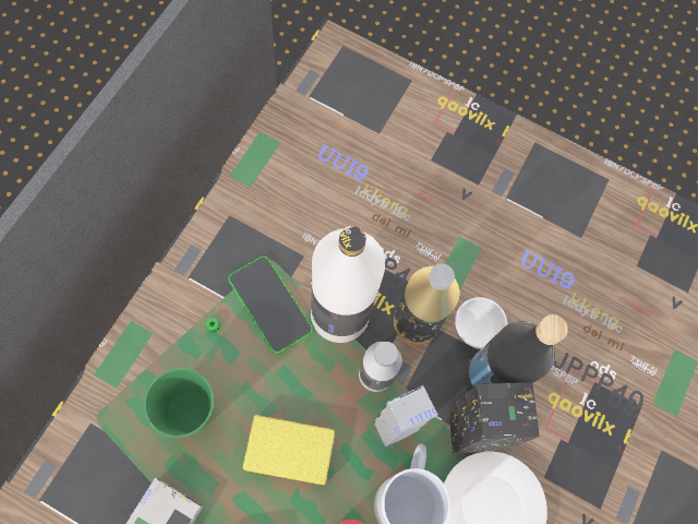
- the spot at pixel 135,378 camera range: 105.2 cm.
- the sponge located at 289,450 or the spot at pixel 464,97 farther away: The spot at pixel 464,97.
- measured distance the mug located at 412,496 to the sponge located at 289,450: 18.2 cm.
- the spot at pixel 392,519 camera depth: 100.4 cm.
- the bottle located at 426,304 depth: 93.2 cm.
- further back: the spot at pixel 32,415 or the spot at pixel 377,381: The spot at pixel 32,415.
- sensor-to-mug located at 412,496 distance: 101.5 cm.
